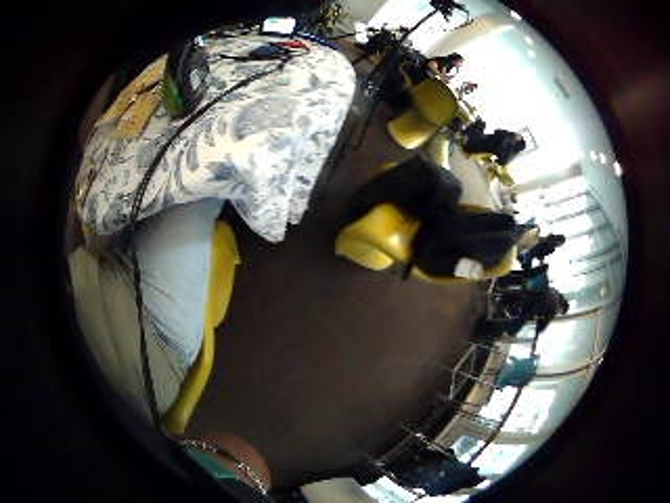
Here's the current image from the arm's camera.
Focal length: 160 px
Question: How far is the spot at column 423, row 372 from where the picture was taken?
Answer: about 117.6 centimeters

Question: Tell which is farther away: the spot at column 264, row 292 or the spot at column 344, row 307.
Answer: the spot at column 344, row 307

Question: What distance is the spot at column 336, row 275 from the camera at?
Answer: about 105.2 centimeters

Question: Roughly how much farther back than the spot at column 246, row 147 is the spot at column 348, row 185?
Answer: about 106.2 centimeters

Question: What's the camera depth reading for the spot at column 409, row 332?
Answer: about 118.7 centimeters

